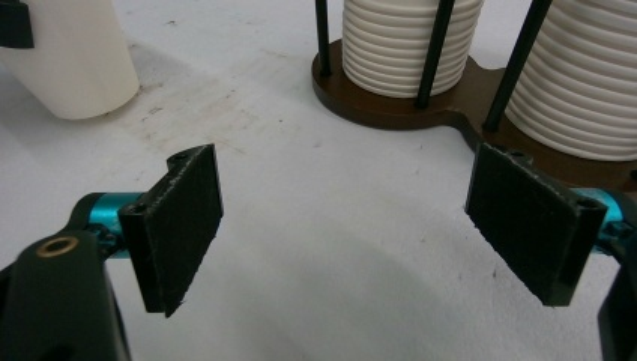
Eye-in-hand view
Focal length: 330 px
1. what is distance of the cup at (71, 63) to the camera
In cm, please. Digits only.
17.1
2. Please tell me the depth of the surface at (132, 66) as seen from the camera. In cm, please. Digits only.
20.6
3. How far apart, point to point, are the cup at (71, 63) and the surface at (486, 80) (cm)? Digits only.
23.2
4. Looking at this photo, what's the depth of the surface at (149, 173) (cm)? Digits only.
16.9
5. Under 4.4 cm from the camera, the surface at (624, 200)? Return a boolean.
False
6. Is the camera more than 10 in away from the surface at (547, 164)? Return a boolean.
False
